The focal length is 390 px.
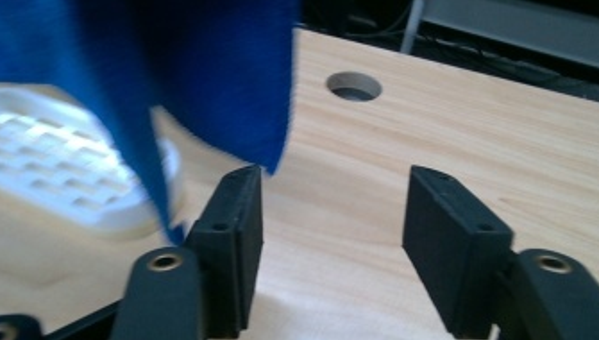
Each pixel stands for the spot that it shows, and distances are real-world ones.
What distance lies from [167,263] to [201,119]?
10.7 centimetres

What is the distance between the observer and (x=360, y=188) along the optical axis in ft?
0.834

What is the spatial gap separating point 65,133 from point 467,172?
0.274m

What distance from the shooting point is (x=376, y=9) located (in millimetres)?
1885

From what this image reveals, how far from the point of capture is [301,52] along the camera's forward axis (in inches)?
15.20

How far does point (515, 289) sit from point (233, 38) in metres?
0.121

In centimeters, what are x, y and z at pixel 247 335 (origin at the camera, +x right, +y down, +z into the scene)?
(-2.4, 7.7, 17.9)

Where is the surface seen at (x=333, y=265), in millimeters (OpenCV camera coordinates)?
(19, 52, 210)

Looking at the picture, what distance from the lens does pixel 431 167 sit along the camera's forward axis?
0.275m

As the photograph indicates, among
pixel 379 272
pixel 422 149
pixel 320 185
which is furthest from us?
pixel 422 149

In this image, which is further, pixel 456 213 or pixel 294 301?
pixel 294 301

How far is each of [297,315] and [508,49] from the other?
76.19 inches

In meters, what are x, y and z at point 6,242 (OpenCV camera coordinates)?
(-0.157, 0.039, 0.207)

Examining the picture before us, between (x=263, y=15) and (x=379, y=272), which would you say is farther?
(x=379, y=272)

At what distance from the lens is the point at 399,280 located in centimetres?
20.6

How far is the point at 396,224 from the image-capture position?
234mm

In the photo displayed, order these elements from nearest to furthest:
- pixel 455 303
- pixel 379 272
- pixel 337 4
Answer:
pixel 455 303 → pixel 379 272 → pixel 337 4

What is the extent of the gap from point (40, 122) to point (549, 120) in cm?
39.3

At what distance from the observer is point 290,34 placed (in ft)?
0.453

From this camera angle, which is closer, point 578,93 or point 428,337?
point 428,337

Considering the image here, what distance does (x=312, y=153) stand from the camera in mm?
277

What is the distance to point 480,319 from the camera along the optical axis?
77 millimetres

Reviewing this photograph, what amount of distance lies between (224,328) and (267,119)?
9.7 cm
